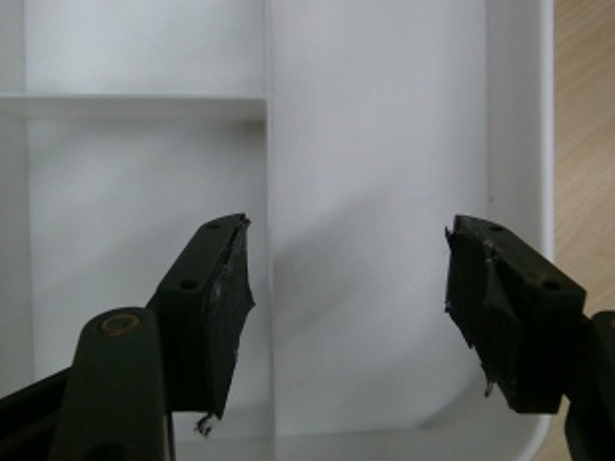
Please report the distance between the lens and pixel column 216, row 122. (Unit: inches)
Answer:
~5.6 in
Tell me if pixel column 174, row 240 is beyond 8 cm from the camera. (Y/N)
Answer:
Y
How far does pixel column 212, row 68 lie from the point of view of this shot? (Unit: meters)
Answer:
~0.141 m
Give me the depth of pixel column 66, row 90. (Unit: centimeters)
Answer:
~13.8 cm
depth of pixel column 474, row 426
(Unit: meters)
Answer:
~0.144 m
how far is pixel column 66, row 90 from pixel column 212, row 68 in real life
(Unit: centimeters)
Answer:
~4.6 cm
